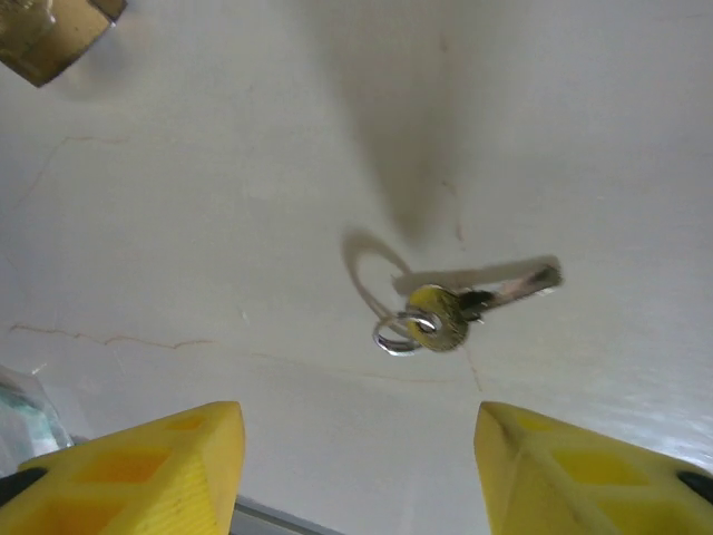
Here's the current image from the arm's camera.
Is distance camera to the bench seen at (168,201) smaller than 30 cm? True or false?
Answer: True.
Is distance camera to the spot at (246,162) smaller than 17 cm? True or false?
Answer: True.
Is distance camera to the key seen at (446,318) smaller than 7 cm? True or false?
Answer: False.
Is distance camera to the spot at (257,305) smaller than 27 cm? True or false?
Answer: True.
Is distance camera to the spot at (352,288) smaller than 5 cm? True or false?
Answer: False.
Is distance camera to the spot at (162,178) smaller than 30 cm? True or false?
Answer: True.
